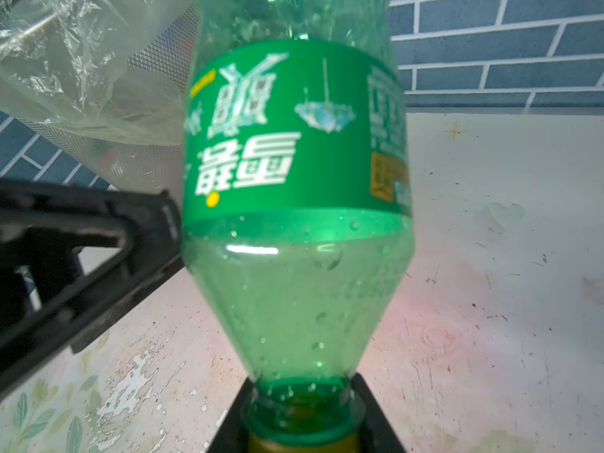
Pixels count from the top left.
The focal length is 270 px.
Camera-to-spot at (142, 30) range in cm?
19.1 centimeters

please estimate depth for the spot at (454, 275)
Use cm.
30.0 centimeters

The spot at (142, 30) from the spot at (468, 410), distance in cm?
38.9 centimeters

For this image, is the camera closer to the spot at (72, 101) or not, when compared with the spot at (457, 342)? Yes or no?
Yes

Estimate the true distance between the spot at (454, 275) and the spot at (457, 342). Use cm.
6.7 centimeters

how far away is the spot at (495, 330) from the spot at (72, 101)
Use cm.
41.1 centimeters

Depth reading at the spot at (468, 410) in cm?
24.3 centimeters

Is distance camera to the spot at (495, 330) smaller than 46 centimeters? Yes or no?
Yes

